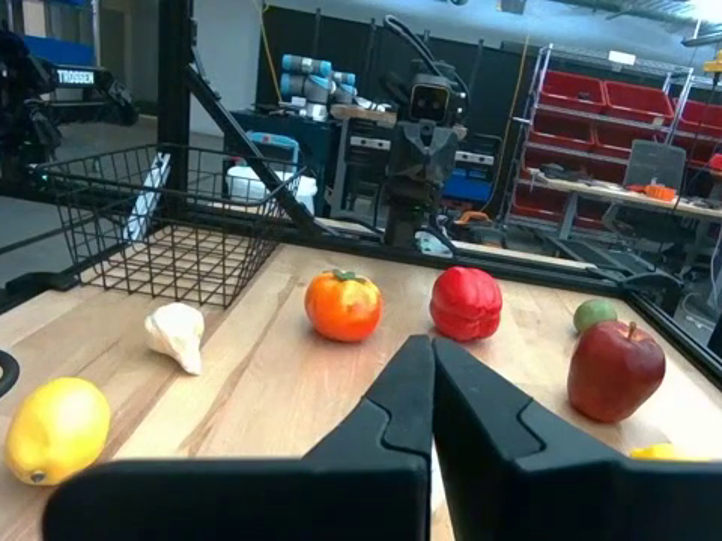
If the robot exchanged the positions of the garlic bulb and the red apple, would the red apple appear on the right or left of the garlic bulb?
Left.
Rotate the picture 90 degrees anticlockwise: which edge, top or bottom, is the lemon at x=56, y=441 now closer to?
Bottom.
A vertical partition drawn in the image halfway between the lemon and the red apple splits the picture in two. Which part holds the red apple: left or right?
Right.
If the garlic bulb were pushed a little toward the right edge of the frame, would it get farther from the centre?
No.
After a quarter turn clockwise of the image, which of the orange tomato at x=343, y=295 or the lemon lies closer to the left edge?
The lemon.
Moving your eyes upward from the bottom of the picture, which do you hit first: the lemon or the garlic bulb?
The lemon.
